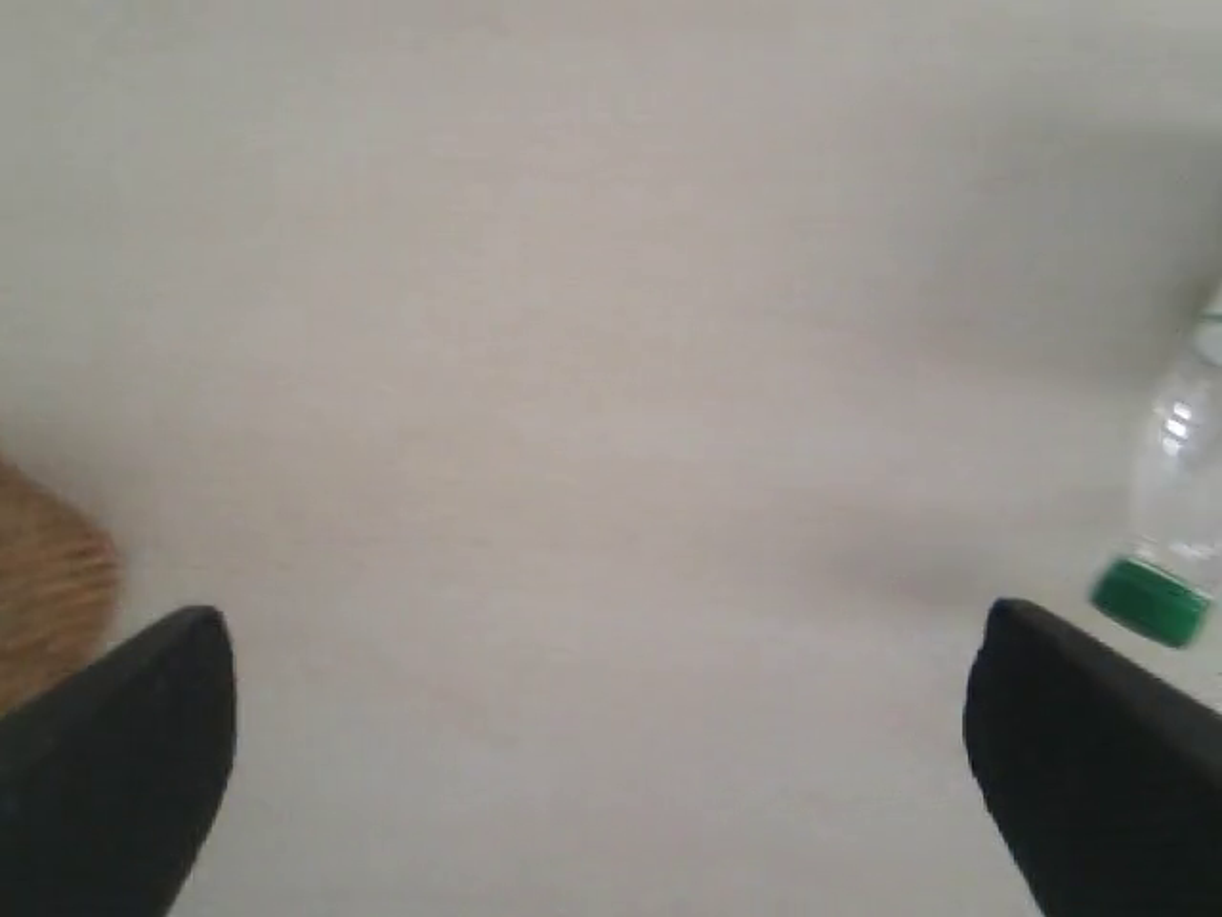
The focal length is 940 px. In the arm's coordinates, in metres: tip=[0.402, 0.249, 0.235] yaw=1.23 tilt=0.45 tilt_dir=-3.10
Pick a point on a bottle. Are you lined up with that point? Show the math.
Bottle: pixel (1169, 526)
Spot straight below the gripper: (704, 539)
Error right in the picture ~ 0.162 m
Error up in the picture ~ 0.010 m
Picture right, in the arm's axes = (cos(yaw), sin(yaw)) = (cos(1.23), sin(1.23)) = (0.334, 0.942)
Picture up, in the arm's axes = (-sin(yaw), cos(yaw)) = (-0.942, 0.334)
Move = error right * picture right + error up * picture up = 0.162 * (0.334, 0.942) + 0.010 * (-0.942, 0.334) = (0.045, 0.156) m
Goal = tip + move = (0.402, 0.249) + (0.045, 0.156) = (0.447, 0.405) m
Distance to move = sqrt(0.045**2 + 0.156**2) = 0.162 m
Lined up (within 0.02 m)? 0.162 >= 0.02, so no
